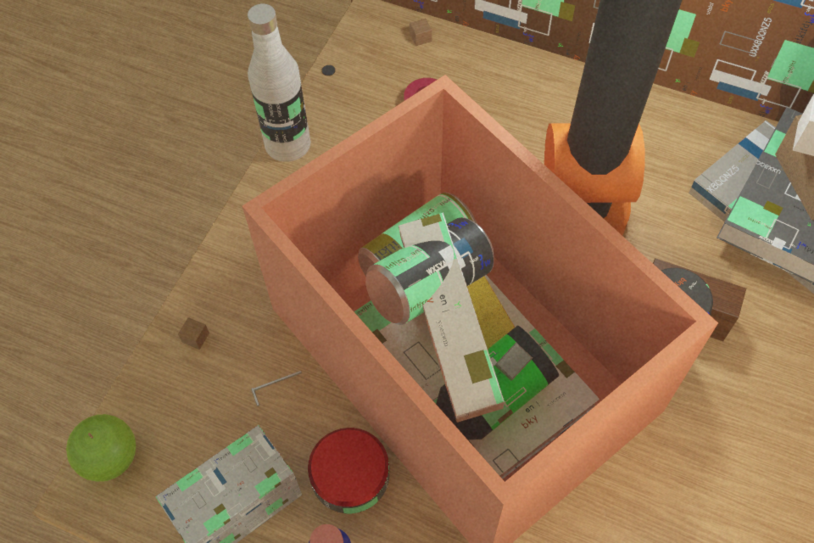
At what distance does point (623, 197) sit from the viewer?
1.050 metres

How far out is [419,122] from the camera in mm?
1003

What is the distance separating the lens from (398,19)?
1.335m

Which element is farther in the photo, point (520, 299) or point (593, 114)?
point (520, 299)

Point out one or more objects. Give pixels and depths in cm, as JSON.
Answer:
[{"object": "bottle", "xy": [276, 89], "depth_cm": 109.4}, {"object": "can", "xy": [348, 470], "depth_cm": 97.6}]

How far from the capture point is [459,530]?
97.5 cm

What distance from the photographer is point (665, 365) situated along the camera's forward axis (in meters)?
0.829

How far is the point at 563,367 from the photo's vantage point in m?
1.038

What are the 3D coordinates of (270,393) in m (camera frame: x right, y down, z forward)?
(-0.153, 0.137, 1.058)

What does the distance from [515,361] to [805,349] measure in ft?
1.225

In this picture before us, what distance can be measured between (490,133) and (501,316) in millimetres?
205

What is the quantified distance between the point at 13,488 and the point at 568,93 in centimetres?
138.8

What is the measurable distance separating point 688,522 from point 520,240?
34.7 cm

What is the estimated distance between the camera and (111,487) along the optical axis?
100.7 centimetres

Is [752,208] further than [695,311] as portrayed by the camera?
Yes

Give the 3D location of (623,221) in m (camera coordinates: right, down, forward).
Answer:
(0.258, -0.059, 1.122)

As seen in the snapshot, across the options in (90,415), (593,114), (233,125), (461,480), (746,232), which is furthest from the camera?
(233,125)

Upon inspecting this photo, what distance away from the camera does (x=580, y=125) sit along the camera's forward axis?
0.974m
